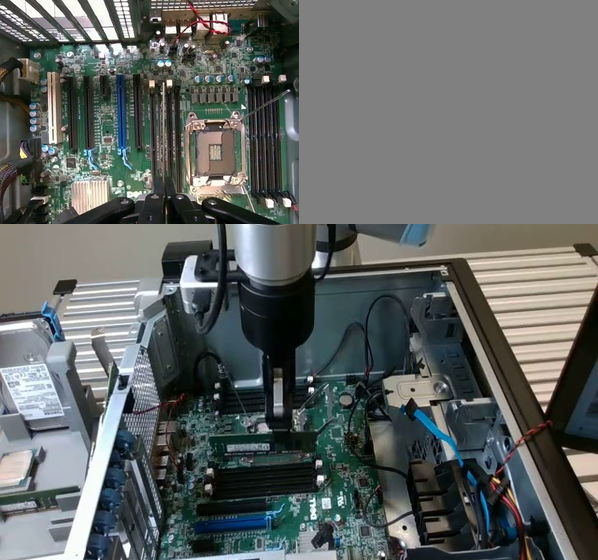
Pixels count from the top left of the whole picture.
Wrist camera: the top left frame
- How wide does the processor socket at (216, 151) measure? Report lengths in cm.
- 7.9 cm.
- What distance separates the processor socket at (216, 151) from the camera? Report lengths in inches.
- 9.2 in.
